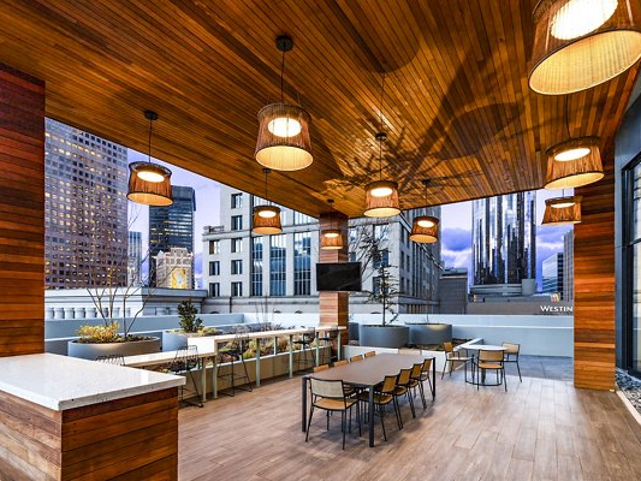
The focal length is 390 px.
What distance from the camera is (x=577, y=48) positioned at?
2.01 m

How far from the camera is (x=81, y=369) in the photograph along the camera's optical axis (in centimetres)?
286

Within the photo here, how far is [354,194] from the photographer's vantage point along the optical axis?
780 cm

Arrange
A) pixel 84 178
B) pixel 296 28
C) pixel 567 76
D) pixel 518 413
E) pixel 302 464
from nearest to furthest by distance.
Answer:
1. pixel 567 76
2. pixel 296 28
3. pixel 302 464
4. pixel 518 413
5. pixel 84 178

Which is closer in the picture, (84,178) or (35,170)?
(35,170)

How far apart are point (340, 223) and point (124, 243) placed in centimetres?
515

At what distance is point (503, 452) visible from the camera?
13.2 feet

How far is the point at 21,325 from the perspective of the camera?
3.39 metres

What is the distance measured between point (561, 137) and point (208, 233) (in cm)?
3095

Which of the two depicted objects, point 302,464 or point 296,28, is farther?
point 302,464

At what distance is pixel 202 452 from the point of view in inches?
154

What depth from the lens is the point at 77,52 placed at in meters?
3.22

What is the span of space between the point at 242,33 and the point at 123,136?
2.68 m

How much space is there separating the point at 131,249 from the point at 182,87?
21.5 ft

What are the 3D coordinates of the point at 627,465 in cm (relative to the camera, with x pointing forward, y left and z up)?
(377, -285, -210)

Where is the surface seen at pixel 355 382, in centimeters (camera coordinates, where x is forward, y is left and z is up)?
(425, -37, -153)

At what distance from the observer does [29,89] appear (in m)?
3.55

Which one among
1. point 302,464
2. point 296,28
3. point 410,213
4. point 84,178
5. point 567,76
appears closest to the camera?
point 567,76

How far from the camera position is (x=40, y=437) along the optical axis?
223 cm

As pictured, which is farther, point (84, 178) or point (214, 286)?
point (214, 286)

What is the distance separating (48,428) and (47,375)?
1.97 feet

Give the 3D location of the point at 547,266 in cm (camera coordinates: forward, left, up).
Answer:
(4549, -2567, -293)

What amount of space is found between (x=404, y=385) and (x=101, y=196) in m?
7.49
